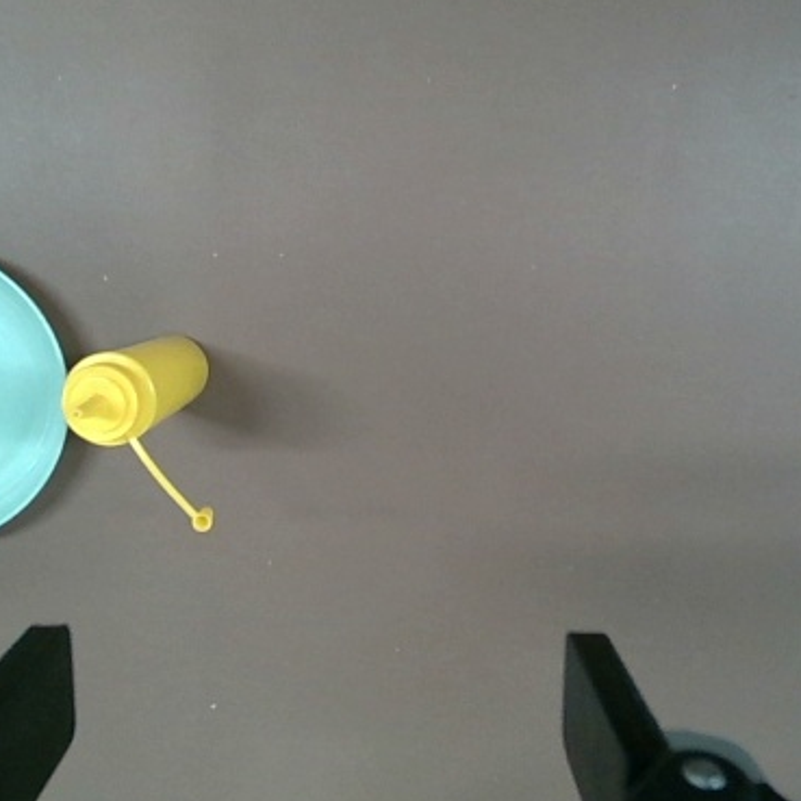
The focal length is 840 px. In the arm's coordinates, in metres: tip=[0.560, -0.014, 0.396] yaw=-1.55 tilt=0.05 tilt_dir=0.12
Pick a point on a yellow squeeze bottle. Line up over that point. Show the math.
Yellow squeeze bottle: pixel (118, 393)
Going straight down, the gripper lands at: (362, 392)
Gap right in the image ≈ -0.117 m
Gap up in the image ≈ 0.019 m
Image right, in the arm's axes = (cos(yaw), sin(yaw)) = (cos(-1.55), sin(-1.55)) = (0.021, -1.000)
Image up, in the arm's axes = (-sin(yaw), cos(yaw)) = (1.000, 0.021)
Move = gap right × image right + gap up × image up = -0.117 × (0.021, -1.000) + 0.019 × (1.000, 0.021) = (0.017, 0.117) m
Target = tip + move = (0.560, -0.014) + (0.017, 0.117) = (0.577, 0.103) m
Distance to move = √(0.017² + 0.117²) = 0.118 m
Lined up before moving (within 0.02 m)? 0.118 ≥ 0.02, so no
